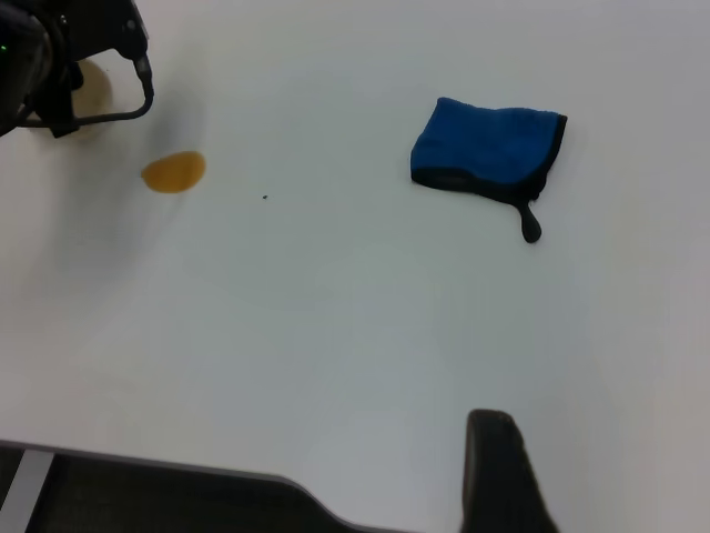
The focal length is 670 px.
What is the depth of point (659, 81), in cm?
64.2
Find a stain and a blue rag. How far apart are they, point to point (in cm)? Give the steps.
Stain: pixel (175, 172), depth ≈ 62.5 cm
Blue rag: pixel (496, 154), depth ≈ 59.3 cm
Difference in the image plane ≈ 28.9 cm
Depth difference = 62.5 - 59.3 = 3.2 cm
Distance = sqrt(difference in the image plane^2 + depth difference^2) = sqrt(28.9^2 + 3.2^2) = 29.1 cm
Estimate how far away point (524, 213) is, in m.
0.572
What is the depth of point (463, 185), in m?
0.587
